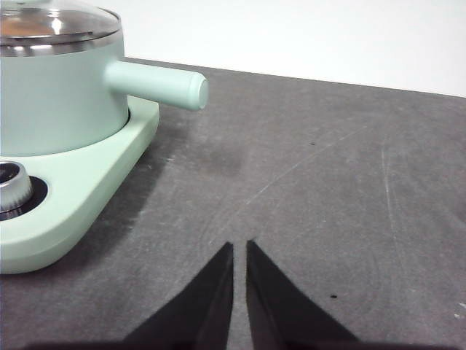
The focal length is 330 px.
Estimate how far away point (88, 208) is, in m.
0.238
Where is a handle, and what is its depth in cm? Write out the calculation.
Pixel: (183, 89)
Edges: (106, 73), (207, 93)
Size in pixels = √((207 − 106)² + (93 − 73)²) = 103 px
Actual size ≈ 8.6 cm
Depth = focal length × actual size / size in pixels = 330 × 8.6 / 103 = 27.6 cm
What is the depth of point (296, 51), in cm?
68.1
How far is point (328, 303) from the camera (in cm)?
24.5
